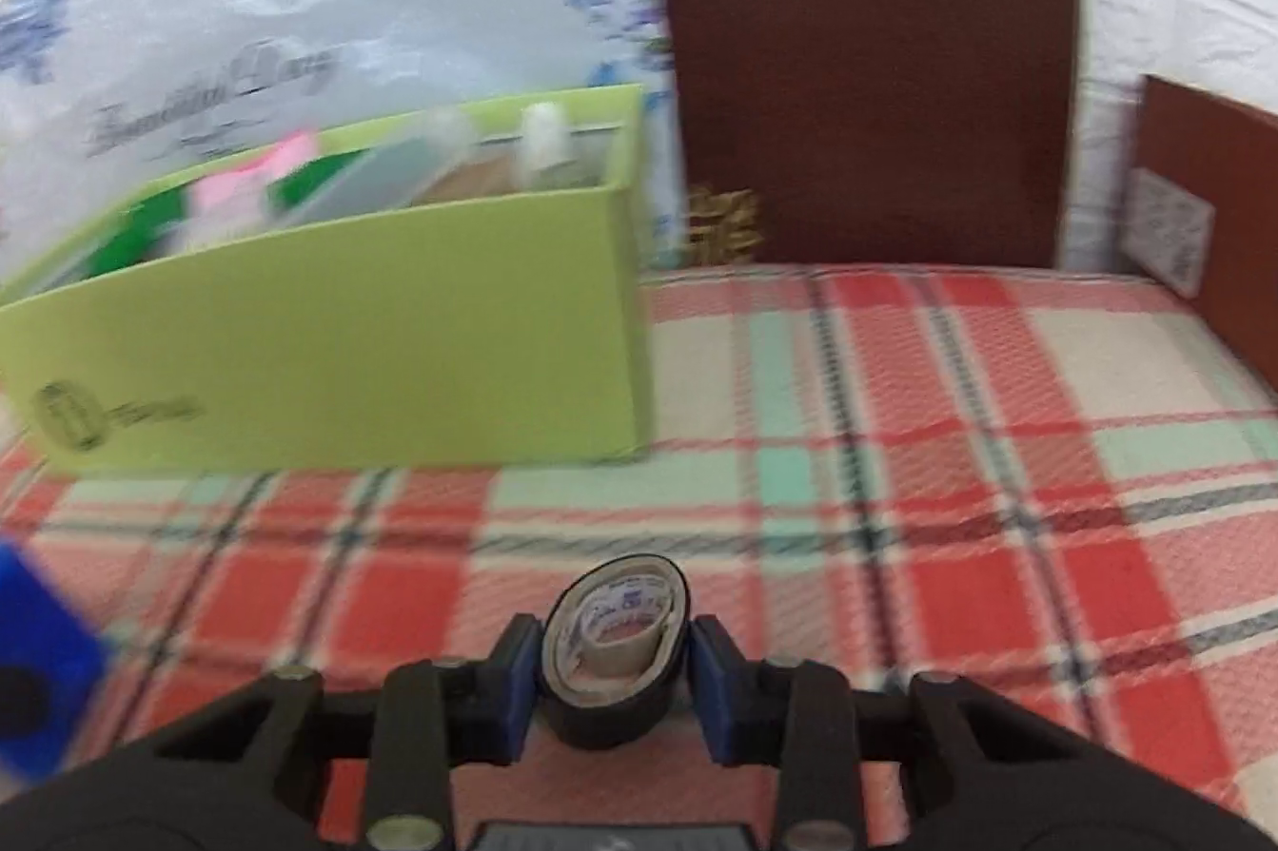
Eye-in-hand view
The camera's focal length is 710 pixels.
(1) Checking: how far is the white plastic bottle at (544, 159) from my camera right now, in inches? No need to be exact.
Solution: Around 12 inches.
